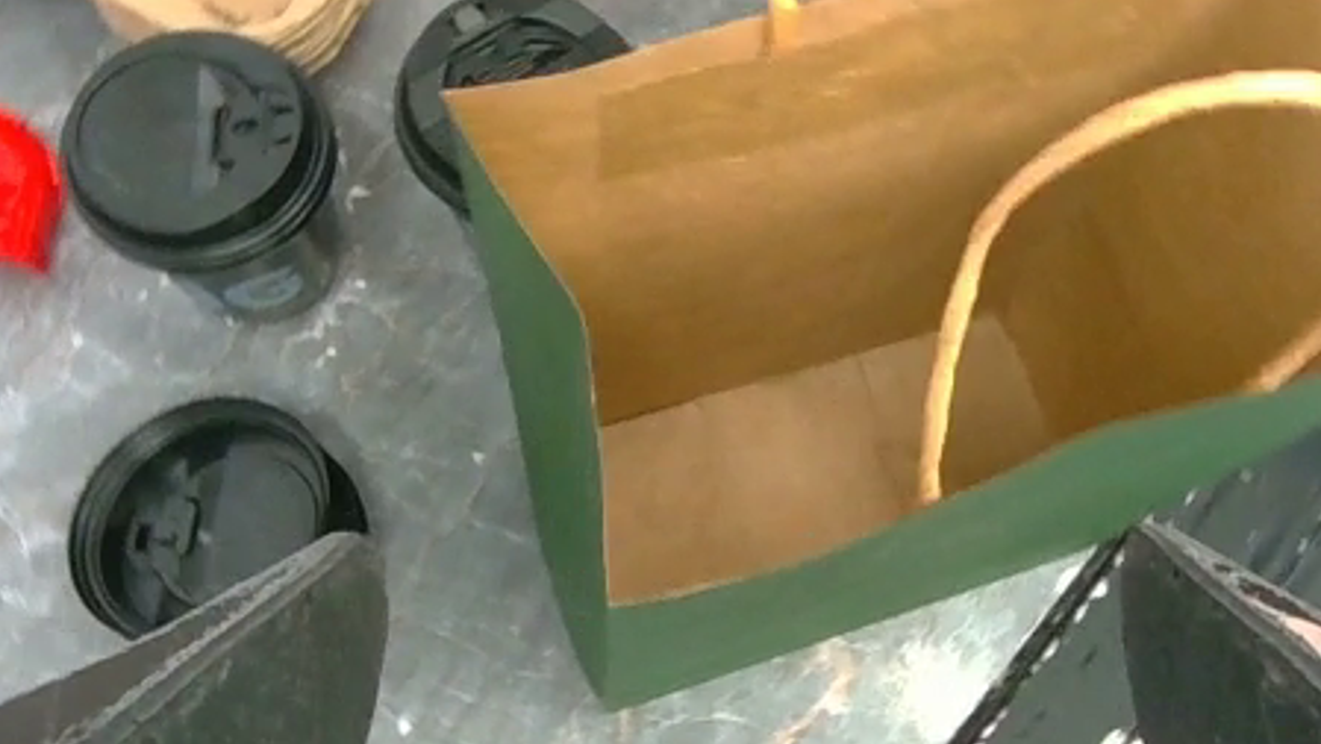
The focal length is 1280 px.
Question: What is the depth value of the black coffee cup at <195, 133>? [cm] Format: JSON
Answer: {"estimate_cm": 42.8}

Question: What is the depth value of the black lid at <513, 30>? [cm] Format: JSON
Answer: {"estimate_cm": 45.0}

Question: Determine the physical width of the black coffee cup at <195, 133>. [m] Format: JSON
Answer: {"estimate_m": 0.085}

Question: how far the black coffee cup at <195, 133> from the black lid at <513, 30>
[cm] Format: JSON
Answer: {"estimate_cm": 11.3}

